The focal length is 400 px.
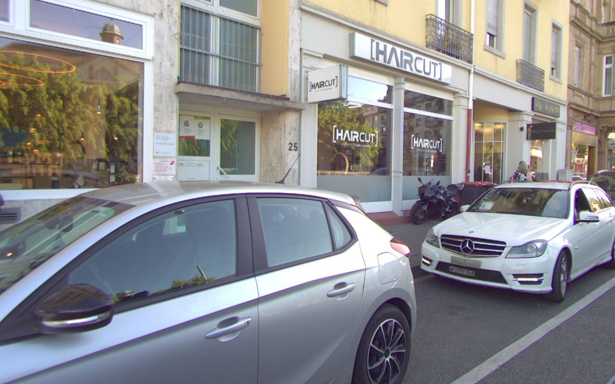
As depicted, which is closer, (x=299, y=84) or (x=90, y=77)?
(x=299, y=84)

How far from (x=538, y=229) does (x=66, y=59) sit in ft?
23.4

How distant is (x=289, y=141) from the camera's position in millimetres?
7714

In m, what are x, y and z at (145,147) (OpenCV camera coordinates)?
(-2.42, -0.65, 5.96)

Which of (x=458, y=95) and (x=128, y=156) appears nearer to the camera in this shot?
(x=128, y=156)

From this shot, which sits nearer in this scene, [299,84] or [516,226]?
[516,226]

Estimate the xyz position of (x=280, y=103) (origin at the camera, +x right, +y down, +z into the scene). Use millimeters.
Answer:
(-492, -1569, 7260)

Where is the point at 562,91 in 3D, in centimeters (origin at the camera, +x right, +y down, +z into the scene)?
(1112, -424, 1732)

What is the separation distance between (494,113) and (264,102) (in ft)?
36.9

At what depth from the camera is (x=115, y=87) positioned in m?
7.68

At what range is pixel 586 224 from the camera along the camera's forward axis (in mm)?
5531

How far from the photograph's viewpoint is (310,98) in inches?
310

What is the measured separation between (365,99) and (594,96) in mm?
17145

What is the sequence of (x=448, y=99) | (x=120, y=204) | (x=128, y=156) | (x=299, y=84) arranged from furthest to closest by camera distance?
(x=448, y=99) > (x=299, y=84) > (x=128, y=156) > (x=120, y=204)

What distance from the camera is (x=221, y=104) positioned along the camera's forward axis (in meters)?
7.59

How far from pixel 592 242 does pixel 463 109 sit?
7111 millimetres

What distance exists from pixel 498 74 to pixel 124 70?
11.4m

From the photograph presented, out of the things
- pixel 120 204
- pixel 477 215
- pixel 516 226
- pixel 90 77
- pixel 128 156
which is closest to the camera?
pixel 120 204

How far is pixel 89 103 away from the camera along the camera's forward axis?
9.22m

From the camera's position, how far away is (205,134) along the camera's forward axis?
7502 millimetres

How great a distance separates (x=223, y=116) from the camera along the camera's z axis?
772 centimetres

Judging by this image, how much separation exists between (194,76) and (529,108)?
510 inches

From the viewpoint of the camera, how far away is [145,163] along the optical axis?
5988mm
